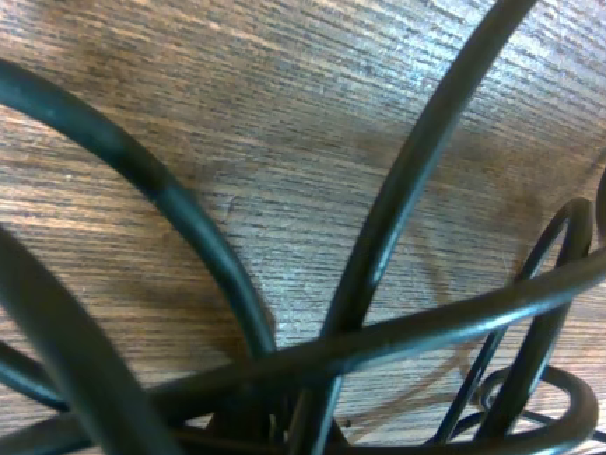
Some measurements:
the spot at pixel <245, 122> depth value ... 2.9 inches.
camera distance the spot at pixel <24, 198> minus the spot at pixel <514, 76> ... -1.1 inches.
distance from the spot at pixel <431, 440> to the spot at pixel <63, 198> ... 5.4 inches.
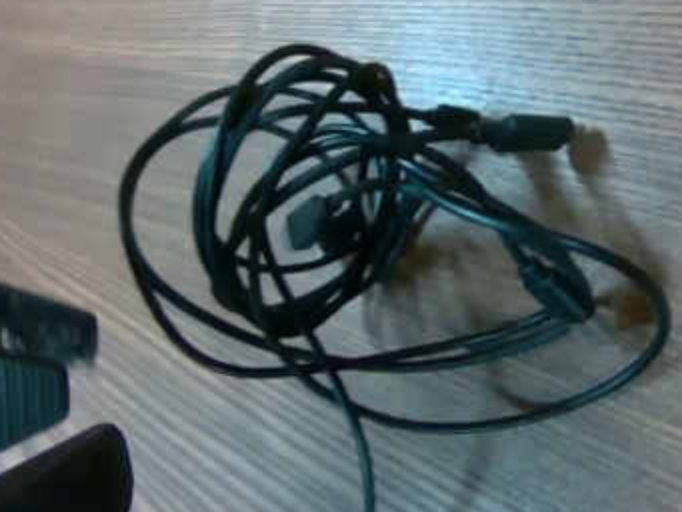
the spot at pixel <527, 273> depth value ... 7.0 inches.
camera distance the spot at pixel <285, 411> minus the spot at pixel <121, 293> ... -3.9 inches.
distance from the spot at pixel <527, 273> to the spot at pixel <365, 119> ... 3.9 inches.
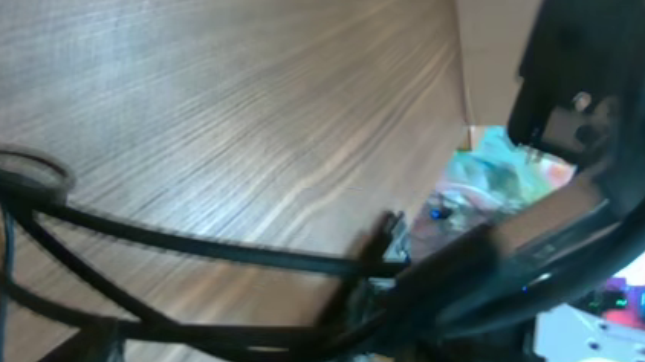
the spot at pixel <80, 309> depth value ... 9.1 inches.
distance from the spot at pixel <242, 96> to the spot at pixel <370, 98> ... 8.6 inches.
